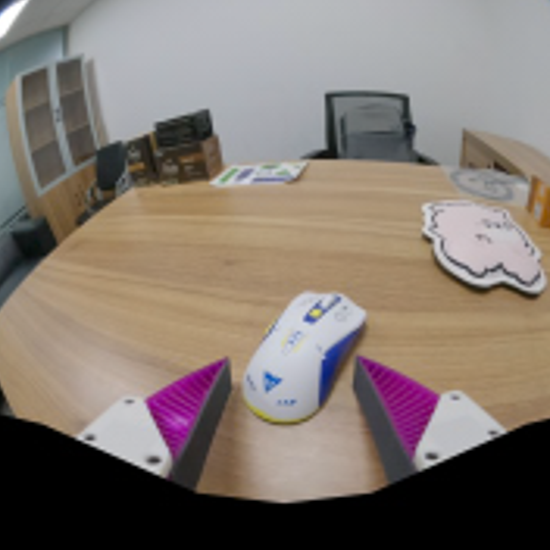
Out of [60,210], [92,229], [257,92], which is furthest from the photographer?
[60,210]

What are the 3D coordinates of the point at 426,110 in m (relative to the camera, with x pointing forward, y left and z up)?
(1.238, -0.914, 0.977)

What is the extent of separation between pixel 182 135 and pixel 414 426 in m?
0.68

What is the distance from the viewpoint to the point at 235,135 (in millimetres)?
1757

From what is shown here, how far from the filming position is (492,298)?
22.0cm

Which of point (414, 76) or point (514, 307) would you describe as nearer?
point (514, 307)

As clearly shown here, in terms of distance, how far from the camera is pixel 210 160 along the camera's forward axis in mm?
607

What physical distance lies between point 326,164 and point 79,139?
2.53 m

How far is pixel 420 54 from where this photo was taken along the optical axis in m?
1.01

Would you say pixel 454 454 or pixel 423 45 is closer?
pixel 454 454

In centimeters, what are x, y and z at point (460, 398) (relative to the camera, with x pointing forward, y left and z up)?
(8.6, -7.7, -5.4)

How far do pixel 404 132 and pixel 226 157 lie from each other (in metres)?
1.32

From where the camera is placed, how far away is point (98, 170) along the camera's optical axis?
2.00 m

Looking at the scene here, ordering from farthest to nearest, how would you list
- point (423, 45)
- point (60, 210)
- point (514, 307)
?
point (60, 210), point (423, 45), point (514, 307)

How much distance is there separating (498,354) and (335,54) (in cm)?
173.8

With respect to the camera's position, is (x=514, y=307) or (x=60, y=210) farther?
(x=60, y=210)

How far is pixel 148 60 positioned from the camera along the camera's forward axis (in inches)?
58.79

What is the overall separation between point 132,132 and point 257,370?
2.56 meters

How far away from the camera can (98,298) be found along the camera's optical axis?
320mm

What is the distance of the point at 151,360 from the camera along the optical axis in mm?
232

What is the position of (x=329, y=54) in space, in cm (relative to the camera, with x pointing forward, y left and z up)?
(121.8, -31.9, 131.6)

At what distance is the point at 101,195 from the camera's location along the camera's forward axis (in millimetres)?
2110

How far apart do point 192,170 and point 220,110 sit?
140.2 centimetres
